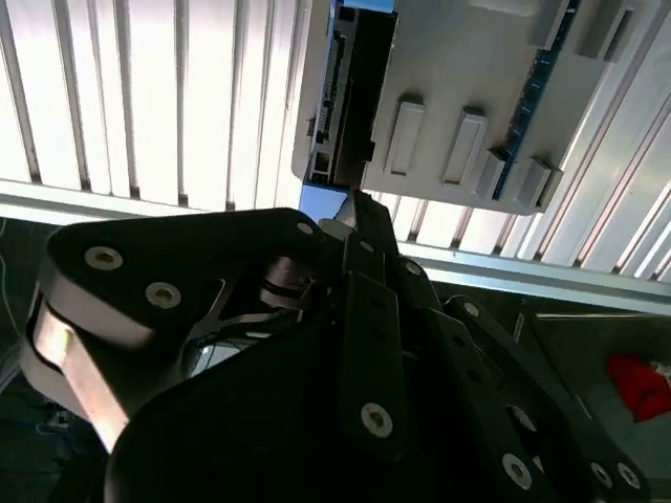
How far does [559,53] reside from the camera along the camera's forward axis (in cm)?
25.6

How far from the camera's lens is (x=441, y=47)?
28.0 cm

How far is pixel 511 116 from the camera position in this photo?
0.997 feet

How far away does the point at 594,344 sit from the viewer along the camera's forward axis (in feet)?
4.475

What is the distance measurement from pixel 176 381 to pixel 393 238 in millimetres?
87

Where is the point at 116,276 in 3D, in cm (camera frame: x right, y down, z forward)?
(-3.8, 0.5, 7.3)

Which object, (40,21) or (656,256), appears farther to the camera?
(656,256)

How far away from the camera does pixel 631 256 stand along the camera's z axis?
37.2 centimetres

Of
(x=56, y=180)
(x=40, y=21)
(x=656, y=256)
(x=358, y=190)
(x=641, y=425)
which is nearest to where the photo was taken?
(x=358, y=190)

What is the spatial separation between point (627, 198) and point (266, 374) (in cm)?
37.8

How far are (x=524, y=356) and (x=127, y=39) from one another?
31.4 cm

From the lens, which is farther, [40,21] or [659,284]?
[659,284]

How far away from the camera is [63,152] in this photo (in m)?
0.326

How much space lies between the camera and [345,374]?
0.070 metres

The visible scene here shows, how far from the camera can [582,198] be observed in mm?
343

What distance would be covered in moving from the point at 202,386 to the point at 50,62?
32.8 centimetres

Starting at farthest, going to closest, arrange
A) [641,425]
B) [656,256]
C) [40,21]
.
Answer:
[641,425] > [656,256] > [40,21]

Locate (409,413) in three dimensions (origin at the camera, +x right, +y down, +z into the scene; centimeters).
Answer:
(1.4, 3.1, 7.8)

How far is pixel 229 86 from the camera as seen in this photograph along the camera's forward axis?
0.983ft

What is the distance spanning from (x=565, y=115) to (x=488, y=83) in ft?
0.213

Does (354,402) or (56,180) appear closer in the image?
(354,402)

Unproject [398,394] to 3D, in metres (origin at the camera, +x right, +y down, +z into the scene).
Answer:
(0.011, 0.025, 0.072)

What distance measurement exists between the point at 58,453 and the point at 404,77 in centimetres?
232.0
